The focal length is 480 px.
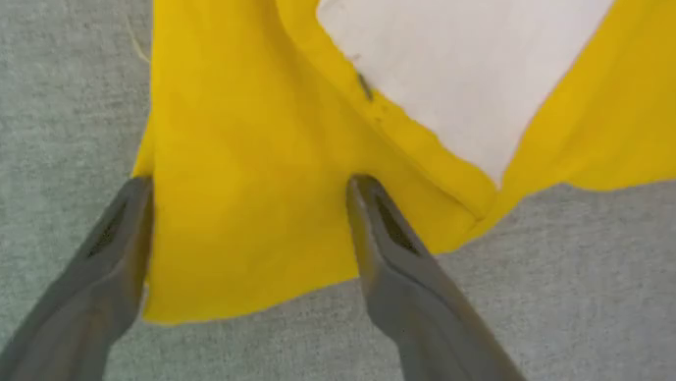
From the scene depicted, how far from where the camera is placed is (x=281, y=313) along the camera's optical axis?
0.385ft

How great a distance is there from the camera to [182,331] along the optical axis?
110 millimetres

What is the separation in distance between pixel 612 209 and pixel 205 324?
0.110m

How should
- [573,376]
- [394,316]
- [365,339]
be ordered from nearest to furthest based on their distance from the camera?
[394,316] < [365,339] < [573,376]

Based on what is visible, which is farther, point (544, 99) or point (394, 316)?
point (544, 99)

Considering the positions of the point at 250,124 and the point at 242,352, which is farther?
the point at 242,352

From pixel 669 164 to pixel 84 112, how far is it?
0.475 feet

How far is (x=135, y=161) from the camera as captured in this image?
9.4 centimetres

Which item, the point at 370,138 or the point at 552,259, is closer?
the point at 370,138

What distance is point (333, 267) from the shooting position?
0.382 feet

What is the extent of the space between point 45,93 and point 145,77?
1.9cm

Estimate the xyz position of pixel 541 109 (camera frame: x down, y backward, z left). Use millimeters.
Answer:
(-19, -116, -46)

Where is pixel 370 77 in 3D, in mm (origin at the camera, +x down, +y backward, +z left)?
(-24, -102, -7)

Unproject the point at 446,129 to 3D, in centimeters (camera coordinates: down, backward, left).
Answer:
(-1.4, -11.1, -2.4)

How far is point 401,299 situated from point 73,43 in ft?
0.247

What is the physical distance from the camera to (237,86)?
9.3 centimetres

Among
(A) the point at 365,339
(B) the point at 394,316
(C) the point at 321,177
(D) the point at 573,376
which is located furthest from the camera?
(D) the point at 573,376

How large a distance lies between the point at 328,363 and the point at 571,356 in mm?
72

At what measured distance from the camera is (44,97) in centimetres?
8.5

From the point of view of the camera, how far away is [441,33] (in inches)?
4.11

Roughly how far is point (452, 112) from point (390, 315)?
49 millimetres

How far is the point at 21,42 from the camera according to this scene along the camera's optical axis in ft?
0.267

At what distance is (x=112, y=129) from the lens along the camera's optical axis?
0.091m
